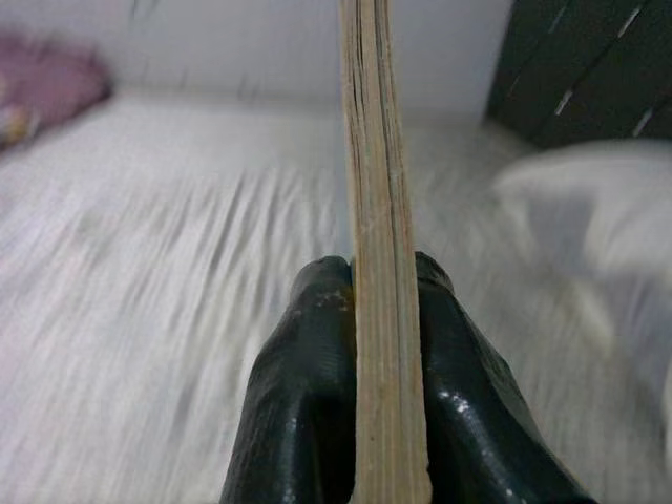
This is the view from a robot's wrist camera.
How far is point 614,227 from where the picture was taken (cm)? Reply in plain English. Along the camera's viewing axis, point 614,227 is 54.5 centimetres out.
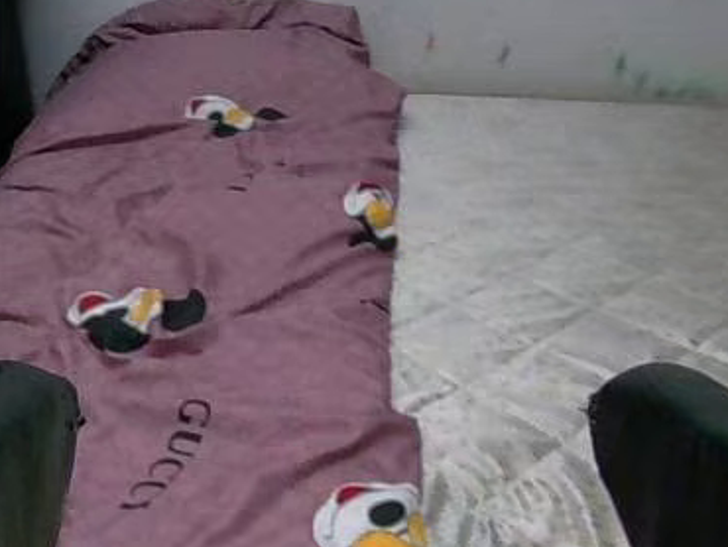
How far is point 136,384 from where the picture was taken (cm)? Reply in plain English. Along the camera's viewing axis, point 136,384 is 59.7 centimetres out.
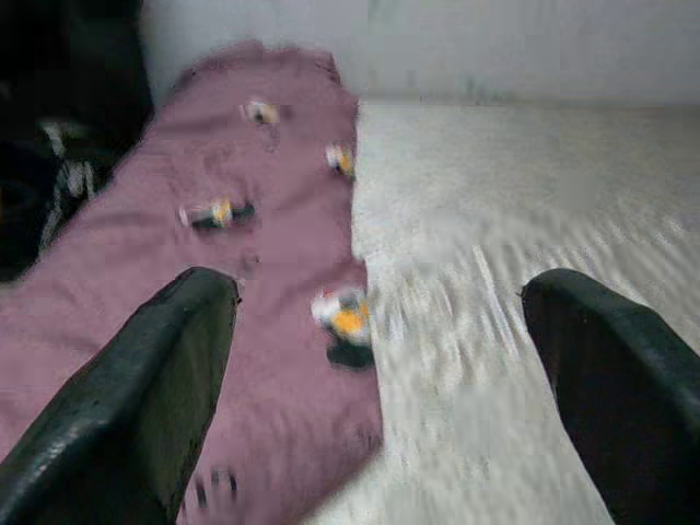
How far is point 582,159 from where the picture was taken (cm)? Reply in plain English. Along the camera's viewing axis, point 582,159 is 105.3 centimetres out.
